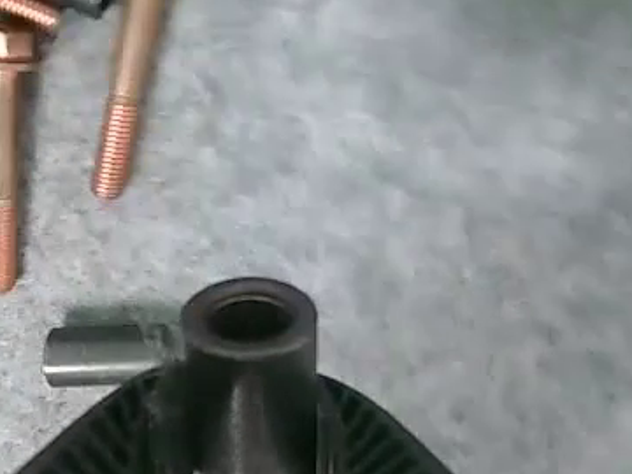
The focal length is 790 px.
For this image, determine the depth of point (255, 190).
22.8 cm

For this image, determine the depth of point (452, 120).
22.4 cm

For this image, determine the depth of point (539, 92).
22.2 cm

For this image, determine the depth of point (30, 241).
23.0 cm

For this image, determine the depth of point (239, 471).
11.6 cm

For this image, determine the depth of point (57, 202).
22.7 cm

